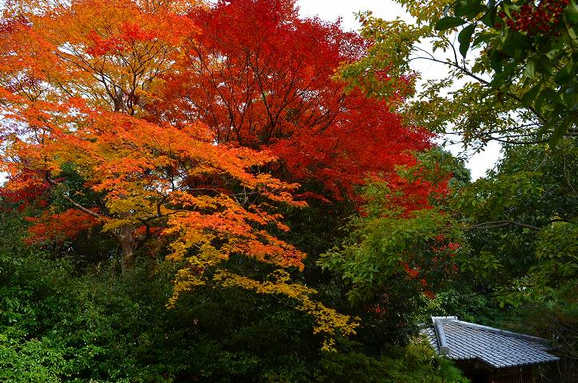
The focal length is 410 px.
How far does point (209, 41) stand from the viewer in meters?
8.70

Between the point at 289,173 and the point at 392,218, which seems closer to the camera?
the point at 392,218

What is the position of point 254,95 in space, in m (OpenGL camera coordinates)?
(-0.81, 2.21, -9.43)

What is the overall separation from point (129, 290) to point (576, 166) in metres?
7.93

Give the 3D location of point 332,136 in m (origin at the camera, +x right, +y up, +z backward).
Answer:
(0.91, 1.14, -8.48)

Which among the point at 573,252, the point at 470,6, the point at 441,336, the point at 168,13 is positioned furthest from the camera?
the point at 441,336

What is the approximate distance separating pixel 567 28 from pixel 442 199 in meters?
5.20

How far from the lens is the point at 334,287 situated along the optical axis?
8.35 metres

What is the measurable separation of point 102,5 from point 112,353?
690 cm

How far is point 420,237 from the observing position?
537 cm

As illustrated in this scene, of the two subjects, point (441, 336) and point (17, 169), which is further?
point (441, 336)

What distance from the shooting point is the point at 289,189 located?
358 inches

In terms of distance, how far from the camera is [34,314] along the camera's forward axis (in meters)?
6.62

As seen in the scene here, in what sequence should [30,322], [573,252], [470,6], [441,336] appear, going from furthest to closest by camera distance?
[441,336] → [30,322] → [573,252] → [470,6]

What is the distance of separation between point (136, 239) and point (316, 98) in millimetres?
5990

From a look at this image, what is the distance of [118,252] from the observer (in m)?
13.4

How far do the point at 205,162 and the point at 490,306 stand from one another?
782 inches

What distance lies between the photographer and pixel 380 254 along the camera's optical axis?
5.34m

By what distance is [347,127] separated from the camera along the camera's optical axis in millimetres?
8649

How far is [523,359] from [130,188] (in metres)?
14.0

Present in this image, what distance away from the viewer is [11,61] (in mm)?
7522

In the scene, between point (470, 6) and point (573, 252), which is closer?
point (470, 6)

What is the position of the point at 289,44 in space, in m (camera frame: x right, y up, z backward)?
(0.00, 3.05, -8.51)
